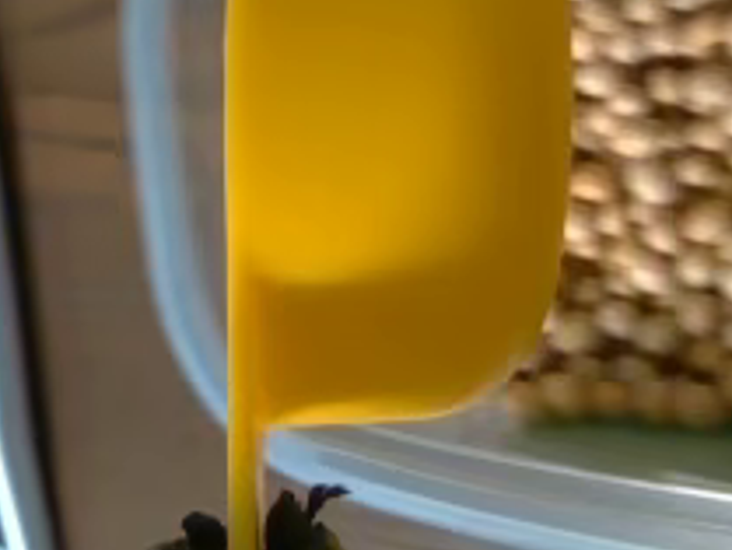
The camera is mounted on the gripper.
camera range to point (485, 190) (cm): 10.2
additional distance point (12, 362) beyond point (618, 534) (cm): 18.9
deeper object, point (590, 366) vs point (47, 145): point (47, 145)
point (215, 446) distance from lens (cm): 31.9
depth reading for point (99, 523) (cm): 36.1
